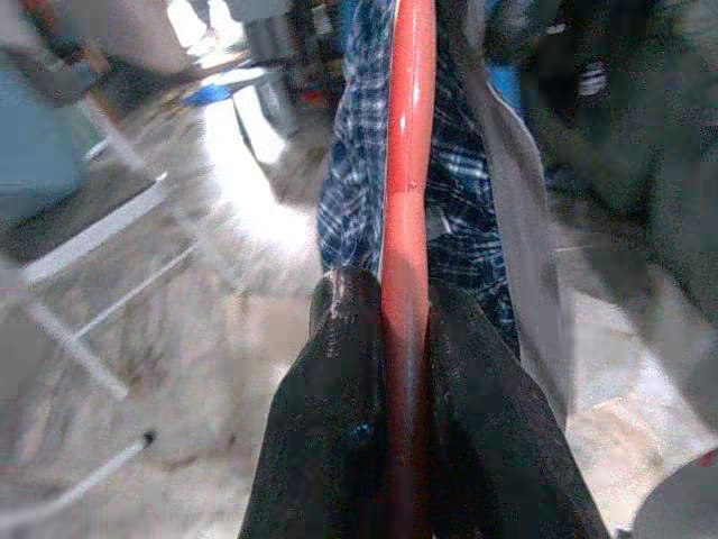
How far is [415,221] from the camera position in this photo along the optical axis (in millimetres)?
86

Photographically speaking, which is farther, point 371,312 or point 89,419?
point 89,419

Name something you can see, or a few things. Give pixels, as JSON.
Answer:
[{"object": "blue checked shirt", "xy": [456, 190]}, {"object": "red hanger", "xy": [406, 167]}]

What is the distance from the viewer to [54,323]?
101.5 cm

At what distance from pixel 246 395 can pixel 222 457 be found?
14.3 cm

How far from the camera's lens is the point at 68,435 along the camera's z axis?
1045 millimetres

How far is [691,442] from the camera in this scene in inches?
30.88

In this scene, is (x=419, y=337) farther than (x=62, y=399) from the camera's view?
No

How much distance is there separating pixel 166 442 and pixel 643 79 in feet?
4.091

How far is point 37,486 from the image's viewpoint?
960 millimetres

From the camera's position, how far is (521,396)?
0.062 meters

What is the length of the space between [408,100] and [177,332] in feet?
4.117

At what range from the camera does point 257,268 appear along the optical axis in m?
1.366

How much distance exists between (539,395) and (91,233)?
3.468 ft

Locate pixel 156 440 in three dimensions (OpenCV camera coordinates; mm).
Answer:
(-448, 372, 982)

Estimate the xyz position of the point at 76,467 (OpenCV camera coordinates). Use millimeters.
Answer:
(-615, 427, 974)

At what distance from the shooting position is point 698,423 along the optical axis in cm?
80.7

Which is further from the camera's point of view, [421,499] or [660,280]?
[660,280]
